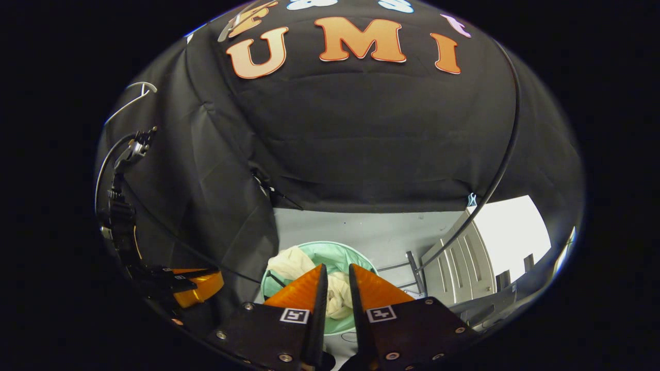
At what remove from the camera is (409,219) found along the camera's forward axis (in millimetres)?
1095

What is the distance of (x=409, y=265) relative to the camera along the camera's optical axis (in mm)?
819

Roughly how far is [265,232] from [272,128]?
0.754 meters

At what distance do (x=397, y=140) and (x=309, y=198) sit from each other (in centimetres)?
73.0

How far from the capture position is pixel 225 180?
0.772 m

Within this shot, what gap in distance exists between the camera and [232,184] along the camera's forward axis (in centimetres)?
81.9

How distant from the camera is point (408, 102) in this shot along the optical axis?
58.8 centimetres

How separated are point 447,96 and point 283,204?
4.500 ft

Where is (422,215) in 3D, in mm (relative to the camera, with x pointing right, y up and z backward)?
(691, -227, -1107)

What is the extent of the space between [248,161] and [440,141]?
1150 mm

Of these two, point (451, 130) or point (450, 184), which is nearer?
point (451, 130)

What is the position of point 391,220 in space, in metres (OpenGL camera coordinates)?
(0.428, -0.261, -1.113)

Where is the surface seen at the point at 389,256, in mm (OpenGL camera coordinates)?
(358, -483, -903)

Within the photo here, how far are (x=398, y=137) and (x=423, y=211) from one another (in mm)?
720

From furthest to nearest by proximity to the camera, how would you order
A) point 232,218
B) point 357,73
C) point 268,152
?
point 268,152, point 232,218, point 357,73

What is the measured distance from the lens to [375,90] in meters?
0.571

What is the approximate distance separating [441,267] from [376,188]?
26.22 inches

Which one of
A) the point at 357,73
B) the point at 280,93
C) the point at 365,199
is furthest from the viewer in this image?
the point at 365,199

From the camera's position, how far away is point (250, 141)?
2.826 feet

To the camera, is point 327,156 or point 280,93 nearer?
point 280,93

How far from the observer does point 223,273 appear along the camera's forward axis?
646 mm

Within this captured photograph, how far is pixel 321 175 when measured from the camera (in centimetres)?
97.9

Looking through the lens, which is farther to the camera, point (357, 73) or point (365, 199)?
point (365, 199)
